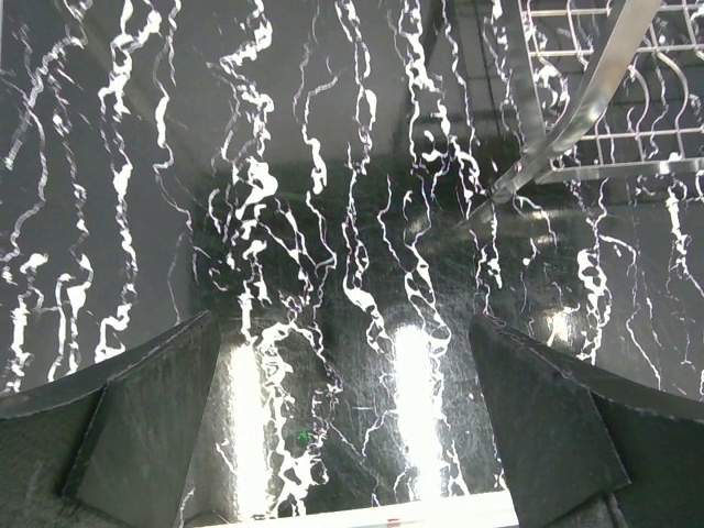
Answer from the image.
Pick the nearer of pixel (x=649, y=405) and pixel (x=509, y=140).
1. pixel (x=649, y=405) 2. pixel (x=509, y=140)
1
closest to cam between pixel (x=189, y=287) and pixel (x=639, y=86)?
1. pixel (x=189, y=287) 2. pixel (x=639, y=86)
1
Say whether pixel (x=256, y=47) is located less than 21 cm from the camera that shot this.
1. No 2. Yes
1
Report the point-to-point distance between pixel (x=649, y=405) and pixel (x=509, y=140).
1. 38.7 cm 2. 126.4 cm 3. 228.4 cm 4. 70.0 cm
1
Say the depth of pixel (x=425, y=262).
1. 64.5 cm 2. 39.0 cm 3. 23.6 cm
2
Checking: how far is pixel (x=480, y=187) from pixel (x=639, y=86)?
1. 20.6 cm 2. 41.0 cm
1
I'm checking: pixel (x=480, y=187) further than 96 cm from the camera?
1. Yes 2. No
2
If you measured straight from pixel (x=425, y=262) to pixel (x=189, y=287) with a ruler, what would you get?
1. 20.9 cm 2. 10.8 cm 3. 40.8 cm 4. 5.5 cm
1
